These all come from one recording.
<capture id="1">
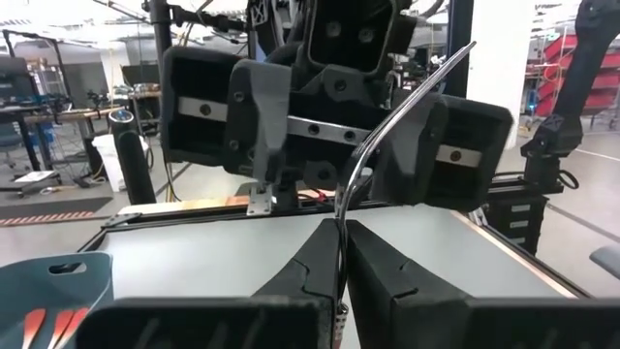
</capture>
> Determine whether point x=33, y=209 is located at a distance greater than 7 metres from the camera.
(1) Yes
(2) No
(2) No
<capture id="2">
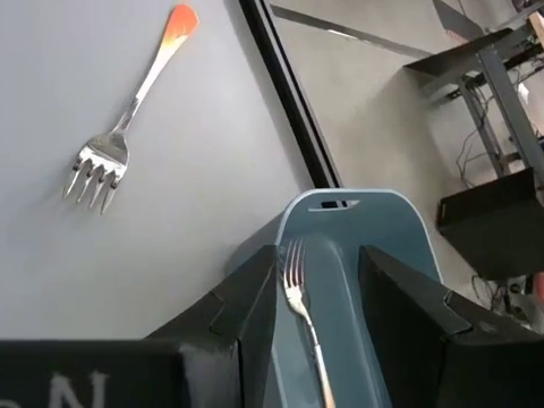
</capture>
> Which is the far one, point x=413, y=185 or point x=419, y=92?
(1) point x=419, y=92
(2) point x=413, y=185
(1) point x=419, y=92
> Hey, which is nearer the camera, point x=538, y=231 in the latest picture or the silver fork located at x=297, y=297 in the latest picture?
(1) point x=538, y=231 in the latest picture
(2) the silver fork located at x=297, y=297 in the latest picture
(2) the silver fork located at x=297, y=297 in the latest picture
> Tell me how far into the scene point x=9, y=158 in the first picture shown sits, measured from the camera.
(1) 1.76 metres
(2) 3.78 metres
(2) 3.78 metres
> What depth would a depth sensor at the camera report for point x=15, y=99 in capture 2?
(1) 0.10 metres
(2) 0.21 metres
(2) 0.21 metres
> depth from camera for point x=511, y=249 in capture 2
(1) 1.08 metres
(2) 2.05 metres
(2) 2.05 metres
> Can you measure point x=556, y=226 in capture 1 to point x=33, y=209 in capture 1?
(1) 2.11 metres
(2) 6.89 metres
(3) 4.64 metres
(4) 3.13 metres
(3) 4.64 metres
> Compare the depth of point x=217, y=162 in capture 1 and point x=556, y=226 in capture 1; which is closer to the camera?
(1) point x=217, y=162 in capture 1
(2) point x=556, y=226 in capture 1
(1) point x=217, y=162 in capture 1
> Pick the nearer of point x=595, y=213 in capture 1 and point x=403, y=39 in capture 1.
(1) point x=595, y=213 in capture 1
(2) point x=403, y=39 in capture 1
(2) point x=403, y=39 in capture 1
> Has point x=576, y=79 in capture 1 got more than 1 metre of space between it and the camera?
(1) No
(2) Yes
(1) No
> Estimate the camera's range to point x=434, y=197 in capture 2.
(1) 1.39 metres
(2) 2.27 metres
(2) 2.27 metres
